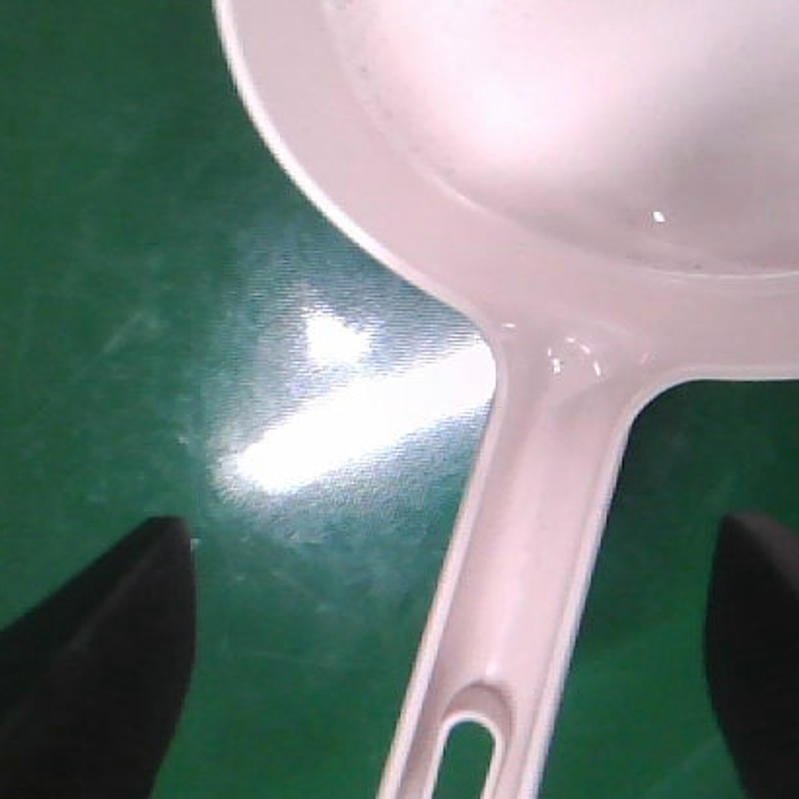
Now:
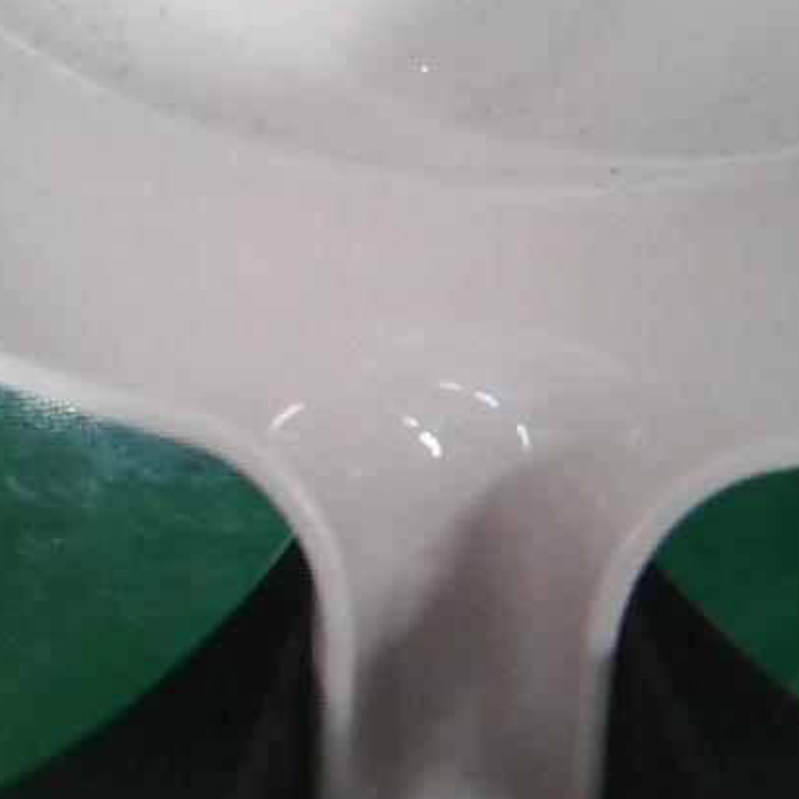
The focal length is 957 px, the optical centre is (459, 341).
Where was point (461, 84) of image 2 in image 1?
[650, 57]
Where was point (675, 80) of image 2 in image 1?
[783, 66]
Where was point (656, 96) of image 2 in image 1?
[770, 74]
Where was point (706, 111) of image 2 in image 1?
out of view
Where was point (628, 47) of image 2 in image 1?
[756, 44]
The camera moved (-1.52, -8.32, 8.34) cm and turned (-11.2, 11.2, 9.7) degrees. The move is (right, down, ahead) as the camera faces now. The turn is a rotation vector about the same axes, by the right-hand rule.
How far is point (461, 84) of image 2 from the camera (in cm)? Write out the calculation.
Match in image 1: (650, 57)
Lens distortion: small
Without the rotation = (650, 57) rotated by (11.2, -11.2, -9.7) degrees = (398, -170)
Disparity in y = -170 − 84 = -254 px
Pixels from centre = -170 − 341 = -511 px
Depth = (focal length × move down − pixels from centre × move ahead) / disparity = (957 × (-8.32) − (-511) × 8.34) / (-254) = (-7962.24 − (-4261.74)) / (-254) = -3700.5 / (-254) = 14.6 cm
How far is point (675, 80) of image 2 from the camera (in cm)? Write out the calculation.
Match in image 1: (783, 66)
Lens distortion: small
Without the rotation = (783, 66) rotated by (11.2, -11.2, -9.7) degrees = (535, -173)
Disparity in y = -173 − 80 = -253 px
Pixels from centre = -173 − 341 = -514 px
Depth = (focal length × move down − pixels from centre × move ahead) / disparity = (957 × (-8.32) − (-514) × 8.34) / (-253) = (-7962.24 − (-4286.76)) / (-253) = -3675.48 / (-253) = 14.5 cm
